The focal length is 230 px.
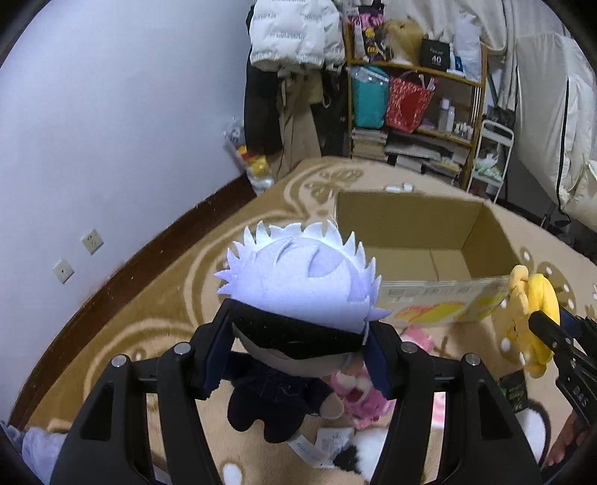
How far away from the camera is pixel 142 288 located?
938 mm

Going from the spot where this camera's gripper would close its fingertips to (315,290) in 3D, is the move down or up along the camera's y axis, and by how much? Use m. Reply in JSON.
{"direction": "up", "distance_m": 0.018}

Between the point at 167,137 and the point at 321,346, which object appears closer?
the point at 321,346

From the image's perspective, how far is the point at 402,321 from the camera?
246 mm

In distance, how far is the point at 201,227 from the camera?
4.055 ft

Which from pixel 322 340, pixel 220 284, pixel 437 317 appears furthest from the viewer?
pixel 220 284

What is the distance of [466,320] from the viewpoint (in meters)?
0.243

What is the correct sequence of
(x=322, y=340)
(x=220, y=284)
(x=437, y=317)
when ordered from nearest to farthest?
(x=322, y=340), (x=437, y=317), (x=220, y=284)

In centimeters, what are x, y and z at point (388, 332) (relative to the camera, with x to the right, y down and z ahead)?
(3.9, 3.7, 8.6)

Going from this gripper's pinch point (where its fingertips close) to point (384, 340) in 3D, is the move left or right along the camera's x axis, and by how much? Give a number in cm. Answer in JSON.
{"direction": "right", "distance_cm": 3.5}

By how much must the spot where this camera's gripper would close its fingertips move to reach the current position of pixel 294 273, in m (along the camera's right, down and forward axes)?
(0.000, -0.023, -0.043)

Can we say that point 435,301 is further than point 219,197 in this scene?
No

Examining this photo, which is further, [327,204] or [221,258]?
[327,204]

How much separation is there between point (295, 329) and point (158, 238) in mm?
1173

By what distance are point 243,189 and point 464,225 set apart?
51.47 inches

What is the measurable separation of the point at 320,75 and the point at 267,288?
125.8 centimetres

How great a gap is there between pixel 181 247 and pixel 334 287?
123.7cm

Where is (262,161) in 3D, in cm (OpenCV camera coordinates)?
(-17.6, -44.1, 118.6)

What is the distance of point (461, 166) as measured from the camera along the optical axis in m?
0.961

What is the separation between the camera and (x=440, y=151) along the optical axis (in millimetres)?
993

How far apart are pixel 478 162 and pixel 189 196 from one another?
1.533m

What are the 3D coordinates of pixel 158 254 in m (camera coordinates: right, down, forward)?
(-0.708, 0.060, 1.036)

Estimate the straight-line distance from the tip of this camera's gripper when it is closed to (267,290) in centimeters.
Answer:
4.6

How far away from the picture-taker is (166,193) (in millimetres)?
1003

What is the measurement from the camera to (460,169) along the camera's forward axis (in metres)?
0.957

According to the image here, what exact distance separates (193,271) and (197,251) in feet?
0.163

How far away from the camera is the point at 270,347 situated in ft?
0.280
